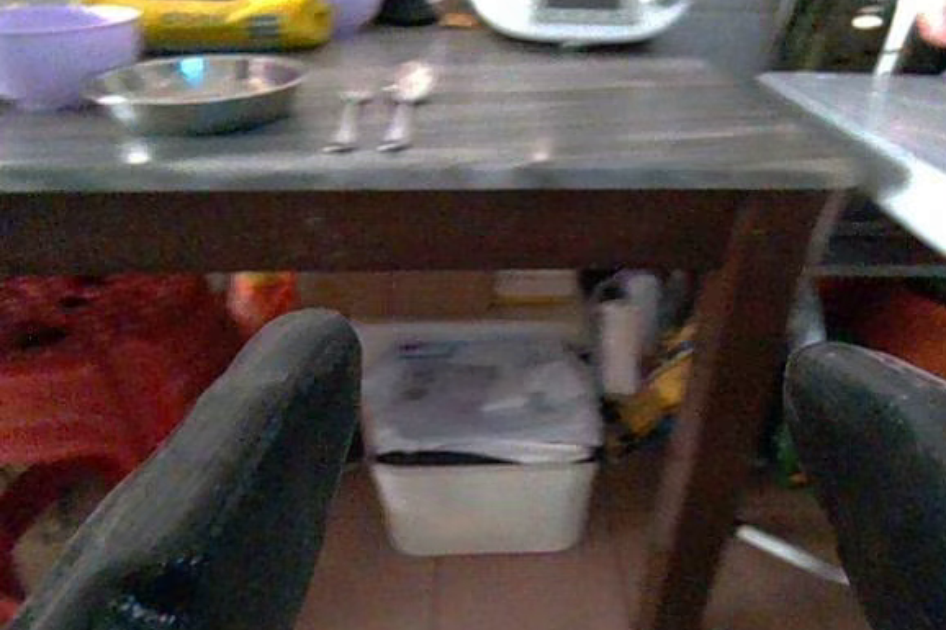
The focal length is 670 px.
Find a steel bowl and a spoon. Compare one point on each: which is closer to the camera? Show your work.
Steel bowl: pixel (252, 102), depth ~ 47.3 cm
Spoon: pixel (413, 84), depth ~ 56.8 cm
Compare the depths: 47.3 < 56.8
Closer: steel bowl
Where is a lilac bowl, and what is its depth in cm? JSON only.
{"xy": [56, 48], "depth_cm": 48.7}
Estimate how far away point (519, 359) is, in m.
0.998
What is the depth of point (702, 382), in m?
0.596
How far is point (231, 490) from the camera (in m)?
0.062
